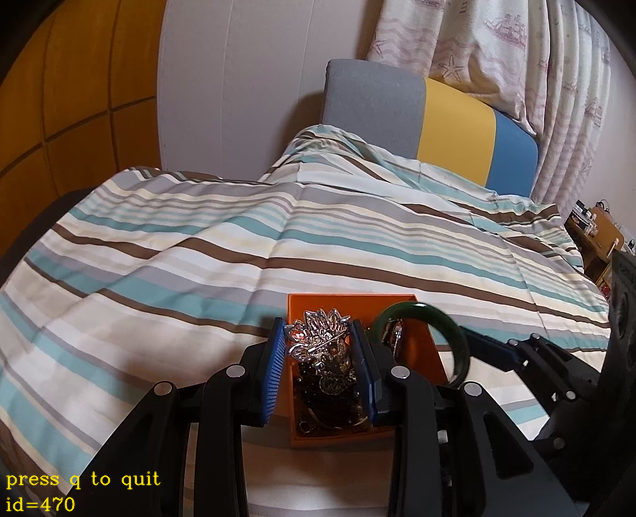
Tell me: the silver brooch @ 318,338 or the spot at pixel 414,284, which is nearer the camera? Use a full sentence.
Between the silver brooch @ 318,338 and the spot at pixel 414,284, the one that comes first in depth is the silver brooch @ 318,338.

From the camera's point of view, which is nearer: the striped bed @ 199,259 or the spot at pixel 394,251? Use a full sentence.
Comparing the striped bed @ 199,259 with the spot at pixel 394,251, the nearer to the camera is the striped bed @ 199,259.

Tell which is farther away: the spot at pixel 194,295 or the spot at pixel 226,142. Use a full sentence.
Of the spot at pixel 194,295 and the spot at pixel 226,142, the one farther from the camera is the spot at pixel 226,142.

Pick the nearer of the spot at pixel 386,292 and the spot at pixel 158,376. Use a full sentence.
Of the spot at pixel 386,292 and the spot at pixel 158,376, nearest the camera position is the spot at pixel 158,376.

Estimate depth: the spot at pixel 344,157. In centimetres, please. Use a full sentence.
As far as I can tell, the spot at pixel 344,157 is 59.4 centimeters from the camera.

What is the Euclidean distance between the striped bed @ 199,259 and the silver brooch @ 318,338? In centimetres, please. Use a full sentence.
distance from the striped bed @ 199,259 to the silver brooch @ 318,338 is roughly 18.4 centimeters

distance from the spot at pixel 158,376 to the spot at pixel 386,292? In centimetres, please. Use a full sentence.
In the real scene, the spot at pixel 158,376 and the spot at pixel 386,292 are separated by 23.6 centimeters, point to point.

